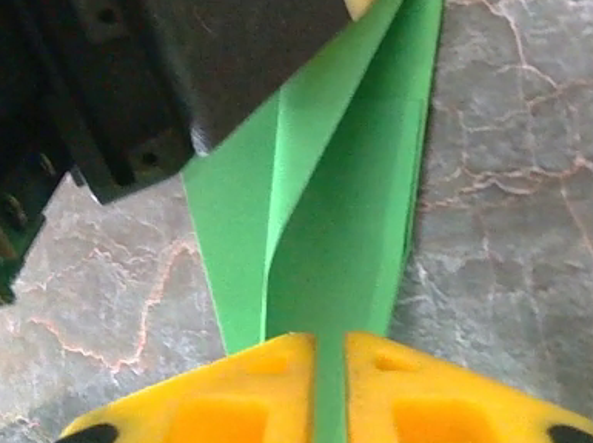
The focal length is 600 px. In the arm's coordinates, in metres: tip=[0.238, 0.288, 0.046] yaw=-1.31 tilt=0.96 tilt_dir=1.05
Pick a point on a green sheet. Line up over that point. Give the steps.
Green sheet: pixel (301, 205)
Going straight down, the gripper lands at: (448, 337)
Gap right in the picture ≈ -0.036 m
Gap up in the picture ≈ 0.026 m
Picture right, in the arm's axes = (cos(yaw), sin(yaw)) = (cos(-1.31), sin(-1.31)) = (0.258, -0.966)
Picture up, in the arm's axes = (-sin(yaw), cos(yaw)) = (0.966, 0.258)
Move = gap right × picture right + gap up × picture up = -0.036 × (0.258, -0.966) + 0.026 × (0.966, 0.258) = (0.016, 0.041) m
Goal = tip + move = (0.238, 0.288) + (0.016, 0.041) = (0.254, 0.329) m
Length of the move = √(0.016² + 0.041²) = 0.044 m
Lined up before the move (within 0.02 m)? 0.044 ≥ 0.02, so no
